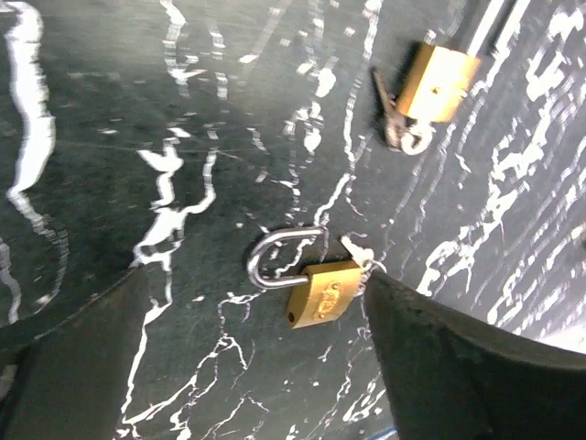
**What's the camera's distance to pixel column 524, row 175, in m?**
0.258

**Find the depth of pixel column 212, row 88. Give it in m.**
0.119

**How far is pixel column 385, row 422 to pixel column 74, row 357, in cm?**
42.4

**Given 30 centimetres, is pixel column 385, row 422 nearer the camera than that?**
no

